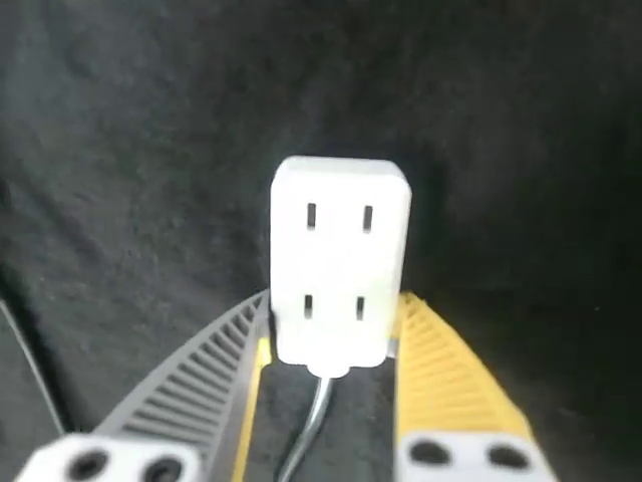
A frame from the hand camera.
Prompt: Which of the spot at pixel (116,335) and the white outlet socket @ (339,242) is the camera farther from?
Response: The spot at pixel (116,335).

Prompt: Tell me the distance from the camera to the spot at pixel (345,333). Use millimeters.
Response: Around 131mm.

Prompt: In three-dimensional space, how far apart are the spot at pixel (473,221) and the white outlet socket @ (339,242) (millimeters)?
Response: Around 48mm.

Prompt: Estimate how far from the lens the spot at pixel (97,115) is. Use millimeters.
Response: Around 162mm.

Prompt: Which is more close to camera, the spot at pixel (517,379) or the spot at pixel (36,283)?
Response: The spot at pixel (517,379).

Prompt: What is the distance between the camera and the spot at pixel (473,221) (millimeters)?
Response: Around 141mm.

Prompt: How far does the spot at pixel (623,99) lie from the point of view of this shot (millimeters)?
Response: Around 123mm.

Prompt: Estimate the true distance between the spot at pixel (116,335) and the spot at pixel (36,283). Use millimeters.
Response: Around 40mm.

